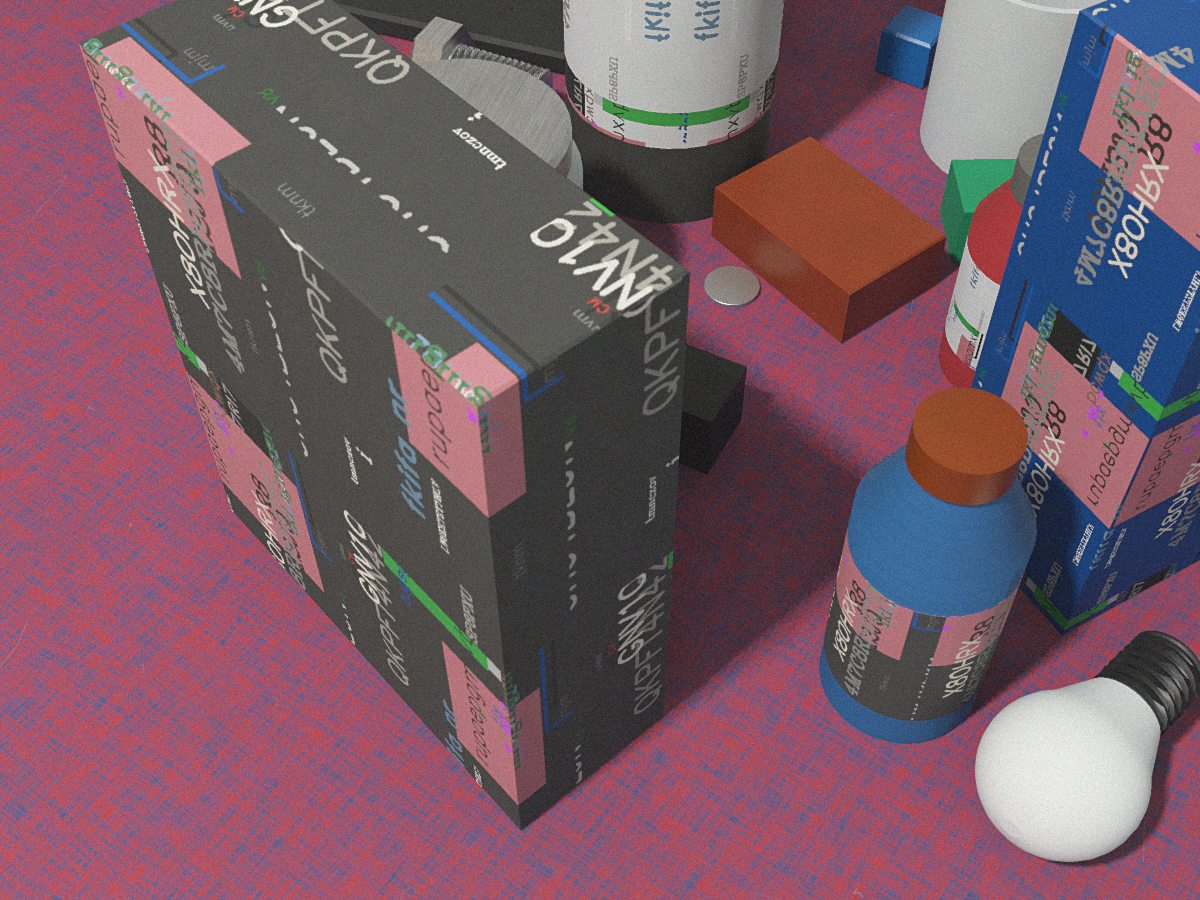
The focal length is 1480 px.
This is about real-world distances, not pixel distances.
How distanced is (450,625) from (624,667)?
62 millimetres

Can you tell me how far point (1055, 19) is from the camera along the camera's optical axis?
0.57 meters

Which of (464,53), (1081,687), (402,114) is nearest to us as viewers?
(402,114)

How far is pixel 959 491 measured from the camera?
0.39m

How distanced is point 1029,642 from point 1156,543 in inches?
2.06

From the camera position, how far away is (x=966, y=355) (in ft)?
1.80

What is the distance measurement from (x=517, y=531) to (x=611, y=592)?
6.1 centimetres

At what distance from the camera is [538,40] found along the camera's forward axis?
2.248 ft

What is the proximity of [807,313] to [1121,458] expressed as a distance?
0.598 feet

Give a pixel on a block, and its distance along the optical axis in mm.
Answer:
[909,46], 668 mm

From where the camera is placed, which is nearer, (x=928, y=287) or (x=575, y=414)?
(x=575, y=414)

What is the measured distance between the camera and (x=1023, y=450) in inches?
15.13

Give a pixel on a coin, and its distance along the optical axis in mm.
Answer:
(731, 286), 597 mm

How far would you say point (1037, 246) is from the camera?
0.42 m

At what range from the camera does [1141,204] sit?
38.0 centimetres

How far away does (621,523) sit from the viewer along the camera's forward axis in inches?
14.66

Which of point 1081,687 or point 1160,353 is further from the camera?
point 1081,687

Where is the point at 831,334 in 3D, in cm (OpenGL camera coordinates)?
(9.1, 4.5, -58.1)

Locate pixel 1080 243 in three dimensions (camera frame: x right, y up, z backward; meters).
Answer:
(0.132, 0.057, -0.407)
